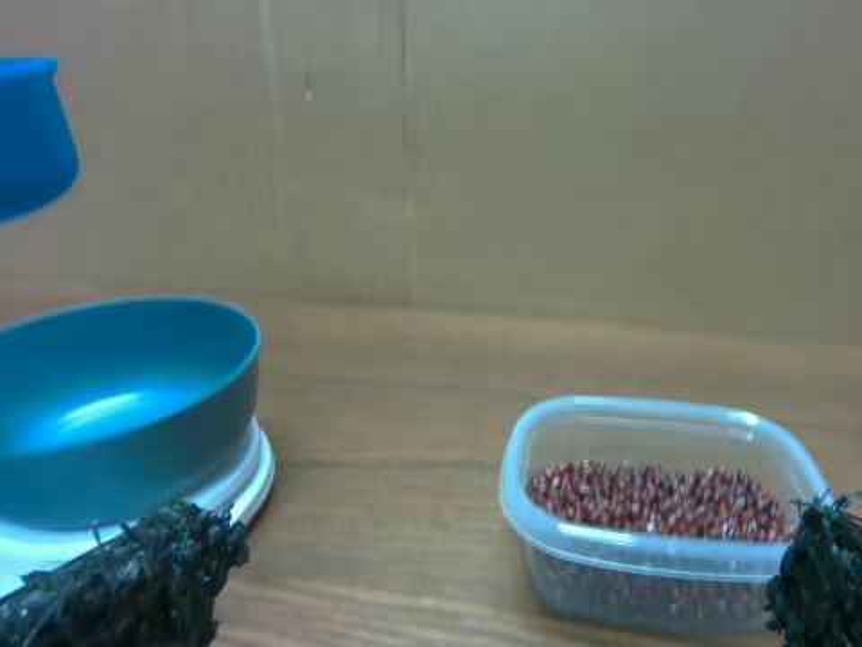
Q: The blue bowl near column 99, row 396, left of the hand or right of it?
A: left
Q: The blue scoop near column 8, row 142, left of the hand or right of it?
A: left
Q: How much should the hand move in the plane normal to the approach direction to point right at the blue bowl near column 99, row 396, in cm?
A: left 27.1 cm, down 13.1 cm
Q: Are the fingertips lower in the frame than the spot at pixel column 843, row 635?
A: no
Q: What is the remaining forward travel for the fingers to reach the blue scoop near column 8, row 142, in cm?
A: 12.7 cm
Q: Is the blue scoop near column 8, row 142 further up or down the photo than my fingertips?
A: up
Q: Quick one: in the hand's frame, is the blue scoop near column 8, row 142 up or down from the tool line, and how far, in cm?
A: up 4.5 cm
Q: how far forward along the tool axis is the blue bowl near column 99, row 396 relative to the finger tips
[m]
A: 0.249 m
